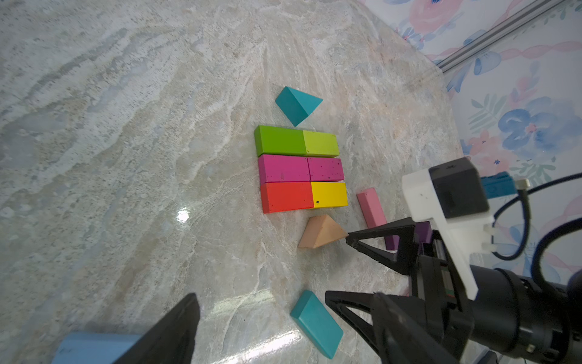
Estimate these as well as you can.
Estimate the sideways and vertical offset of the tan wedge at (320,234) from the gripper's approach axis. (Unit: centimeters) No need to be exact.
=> It's 4 centimeters right and 5 centimeters down.
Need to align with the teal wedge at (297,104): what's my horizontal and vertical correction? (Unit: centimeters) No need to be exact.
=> Go 1 centimeter right and 6 centimeters up.
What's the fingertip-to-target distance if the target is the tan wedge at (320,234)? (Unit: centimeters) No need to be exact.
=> 13 centimeters.
